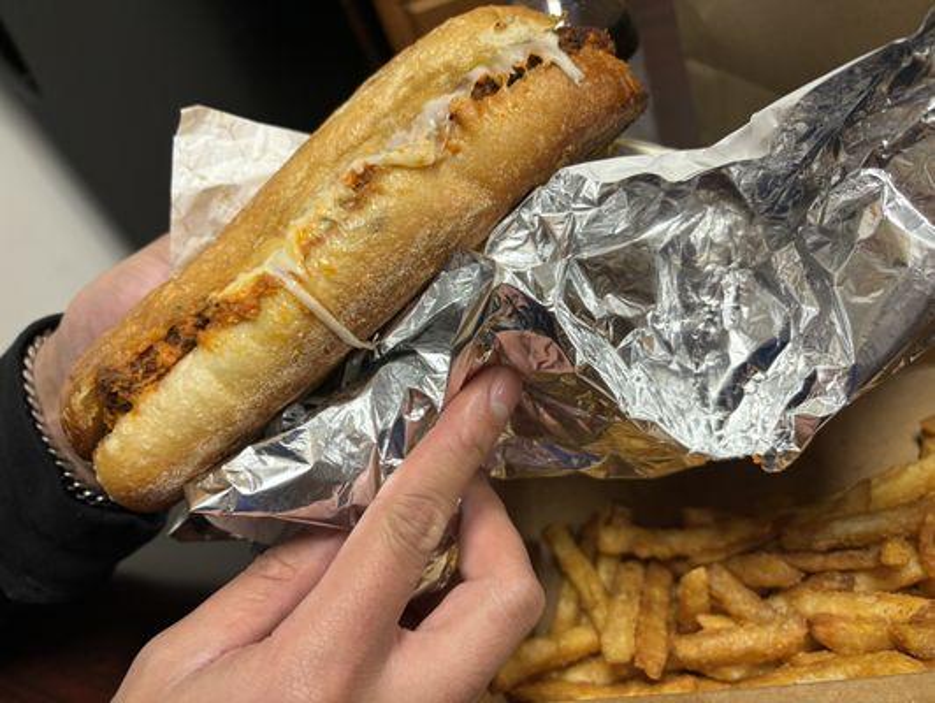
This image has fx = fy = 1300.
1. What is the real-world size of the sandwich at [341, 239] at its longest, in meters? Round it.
0.22 m
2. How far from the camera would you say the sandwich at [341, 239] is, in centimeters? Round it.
41 cm
